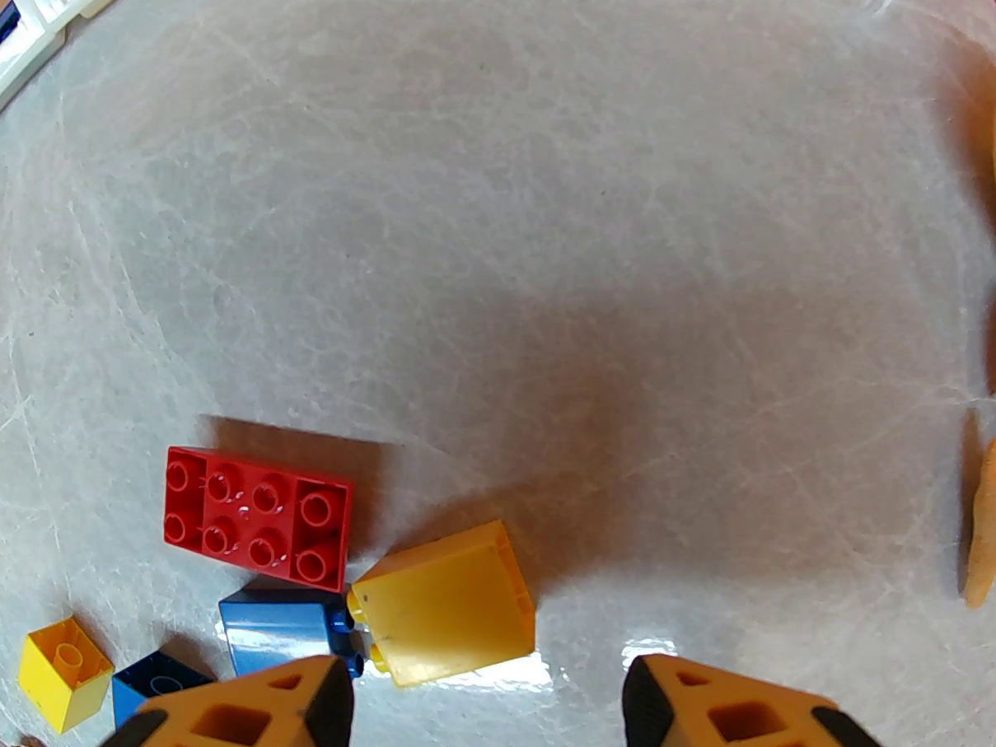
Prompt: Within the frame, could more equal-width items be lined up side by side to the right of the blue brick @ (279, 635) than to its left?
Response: Yes.

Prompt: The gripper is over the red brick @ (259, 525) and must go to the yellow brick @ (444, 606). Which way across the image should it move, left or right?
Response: Right.

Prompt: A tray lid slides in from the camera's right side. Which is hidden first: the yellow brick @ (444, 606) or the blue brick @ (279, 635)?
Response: The yellow brick.

